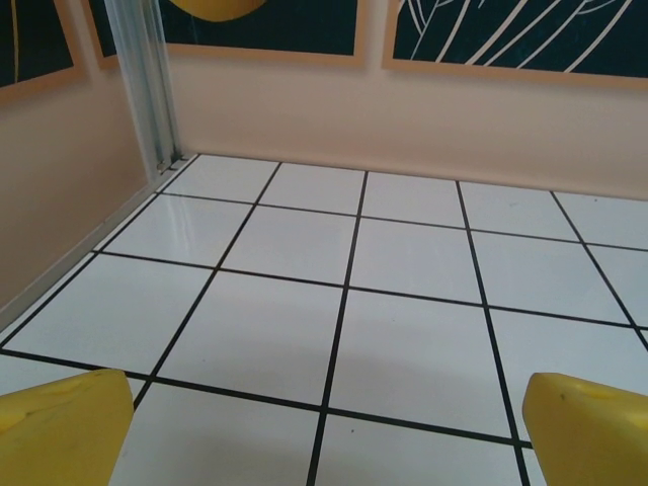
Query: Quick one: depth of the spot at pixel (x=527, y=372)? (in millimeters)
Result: 238 millimeters
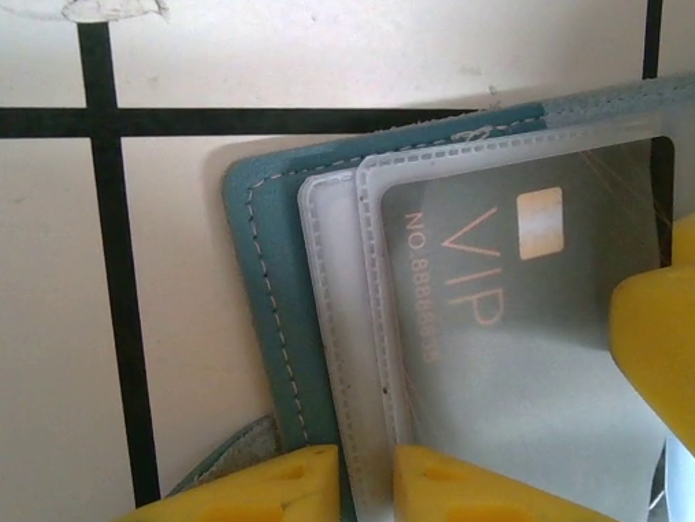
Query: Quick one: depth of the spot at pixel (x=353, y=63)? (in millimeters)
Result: 86 millimeters
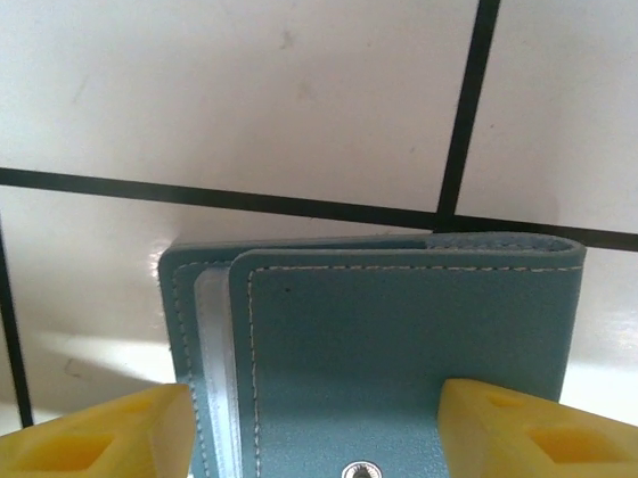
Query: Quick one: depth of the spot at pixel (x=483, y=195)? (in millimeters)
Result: 93 millimeters
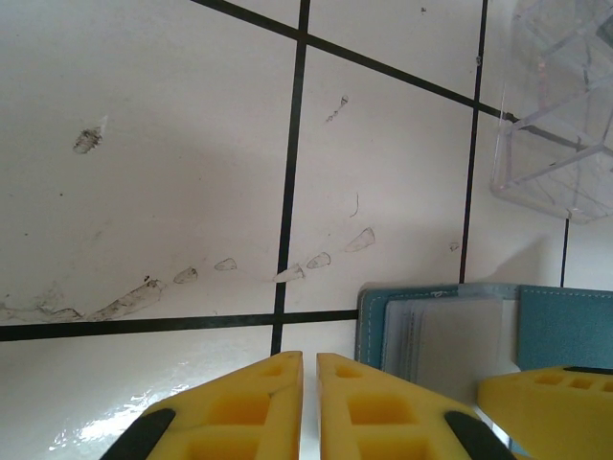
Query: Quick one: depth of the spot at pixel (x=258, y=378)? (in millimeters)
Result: 76 millimeters
